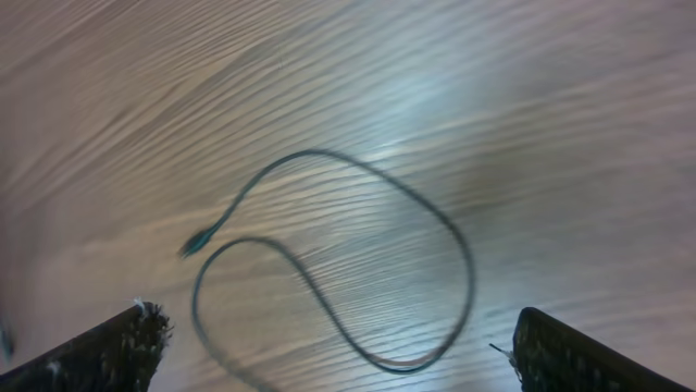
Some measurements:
whats the distance gripper tips -> the blue-tipped plug @ (199,240)
Report lengths in inches. No need to be exact. Just the number.
12
